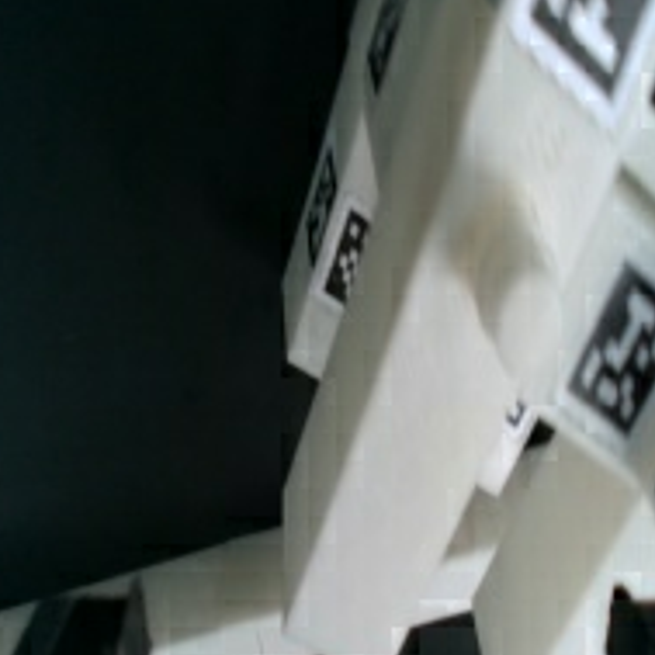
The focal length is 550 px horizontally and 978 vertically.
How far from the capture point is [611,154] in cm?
10.3

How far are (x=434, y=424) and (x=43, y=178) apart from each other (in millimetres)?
157

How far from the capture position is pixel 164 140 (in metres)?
0.201

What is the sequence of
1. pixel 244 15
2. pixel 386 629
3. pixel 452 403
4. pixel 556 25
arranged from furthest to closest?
pixel 244 15
pixel 386 629
pixel 452 403
pixel 556 25

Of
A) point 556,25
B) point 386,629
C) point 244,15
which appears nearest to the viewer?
point 556,25

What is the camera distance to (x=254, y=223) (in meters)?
0.214

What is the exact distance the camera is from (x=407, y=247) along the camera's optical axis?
114mm

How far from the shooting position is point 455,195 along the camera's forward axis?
0.343 ft

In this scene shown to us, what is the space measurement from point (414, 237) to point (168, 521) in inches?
7.25

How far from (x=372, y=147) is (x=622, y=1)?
0.219 feet

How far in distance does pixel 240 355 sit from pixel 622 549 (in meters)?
0.149

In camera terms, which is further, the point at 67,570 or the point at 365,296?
the point at 67,570

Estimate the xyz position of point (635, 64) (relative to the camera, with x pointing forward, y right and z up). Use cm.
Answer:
(9.8, 5.5, 2.7)

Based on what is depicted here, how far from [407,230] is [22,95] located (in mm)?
149

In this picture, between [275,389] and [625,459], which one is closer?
[625,459]

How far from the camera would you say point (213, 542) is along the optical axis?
0.264m

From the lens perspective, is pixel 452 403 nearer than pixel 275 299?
Yes

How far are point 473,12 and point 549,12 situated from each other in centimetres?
1.5

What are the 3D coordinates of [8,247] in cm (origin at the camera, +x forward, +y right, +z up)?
(21.0, -12.0, 1.7)

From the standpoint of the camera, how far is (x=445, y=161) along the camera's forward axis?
105 mm

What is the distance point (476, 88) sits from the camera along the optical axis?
0.099m

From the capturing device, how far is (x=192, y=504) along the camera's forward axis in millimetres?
256

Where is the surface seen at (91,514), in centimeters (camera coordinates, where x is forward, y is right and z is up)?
(25.4, -10.8, -4.8)
